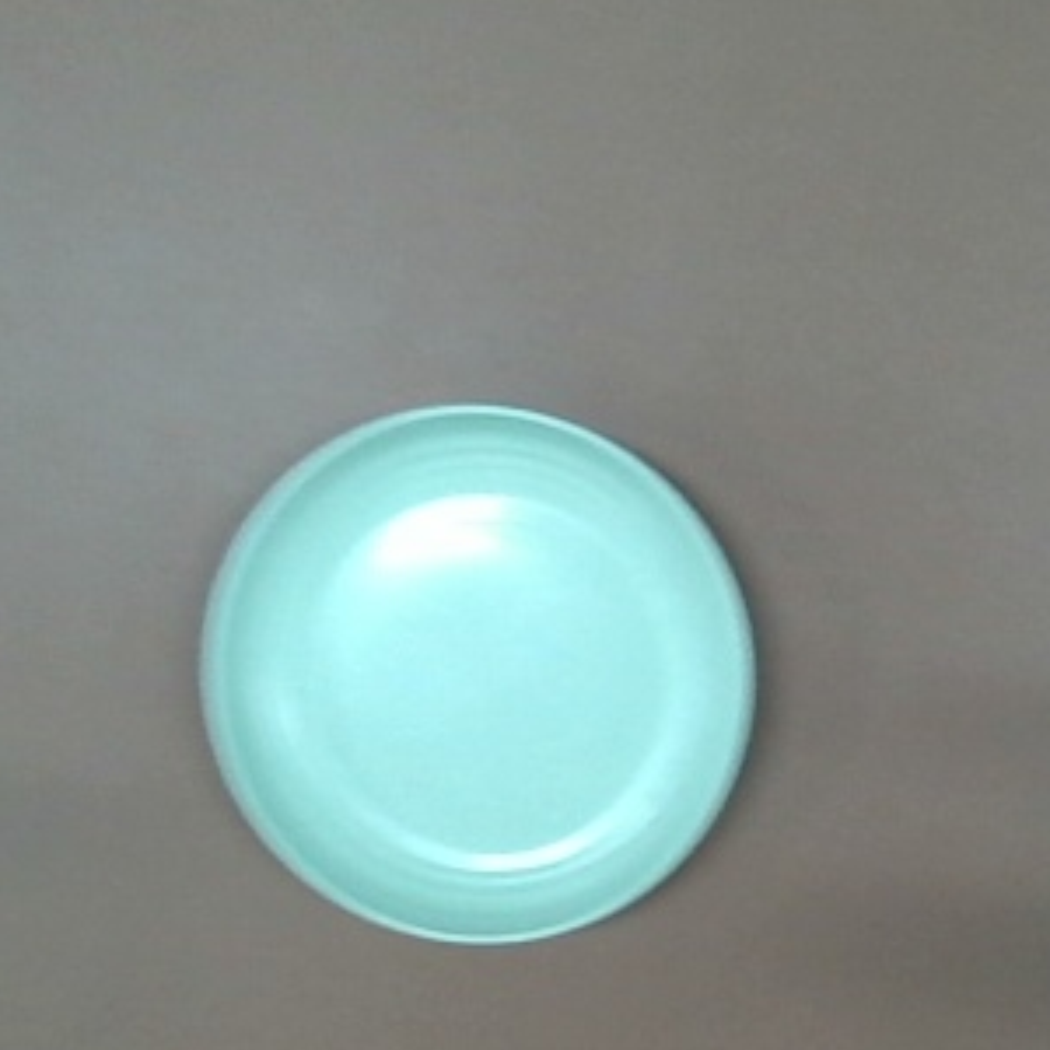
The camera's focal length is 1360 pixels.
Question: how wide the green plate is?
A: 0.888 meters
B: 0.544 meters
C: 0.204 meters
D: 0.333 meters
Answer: C

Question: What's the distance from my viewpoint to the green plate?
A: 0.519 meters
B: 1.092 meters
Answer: A

